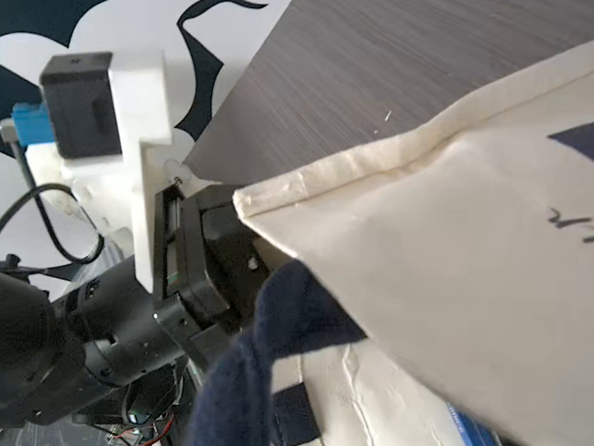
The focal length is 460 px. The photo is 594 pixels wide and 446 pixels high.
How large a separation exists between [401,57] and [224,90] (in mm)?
320

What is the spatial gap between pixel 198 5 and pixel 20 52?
230mm

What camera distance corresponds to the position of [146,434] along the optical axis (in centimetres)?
50.4

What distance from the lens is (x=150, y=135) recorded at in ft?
0.61

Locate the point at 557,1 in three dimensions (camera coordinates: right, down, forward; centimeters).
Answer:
(21.2, -16.7, 41.5)

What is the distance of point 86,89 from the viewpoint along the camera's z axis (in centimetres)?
17.5

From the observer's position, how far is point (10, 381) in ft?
0.68

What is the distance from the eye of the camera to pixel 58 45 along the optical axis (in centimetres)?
58.0

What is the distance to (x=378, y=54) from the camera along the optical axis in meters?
0.52

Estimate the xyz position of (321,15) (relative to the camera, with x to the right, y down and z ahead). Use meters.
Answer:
(0.027, -0.236, 0.604)

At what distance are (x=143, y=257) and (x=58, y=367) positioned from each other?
7.7 centimetres

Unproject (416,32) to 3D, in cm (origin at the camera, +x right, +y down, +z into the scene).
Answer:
(11.9, -17.7, 50.0)

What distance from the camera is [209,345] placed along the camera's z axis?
201 mm

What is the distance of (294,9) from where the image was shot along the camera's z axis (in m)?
0.64

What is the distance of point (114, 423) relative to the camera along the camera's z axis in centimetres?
46.9
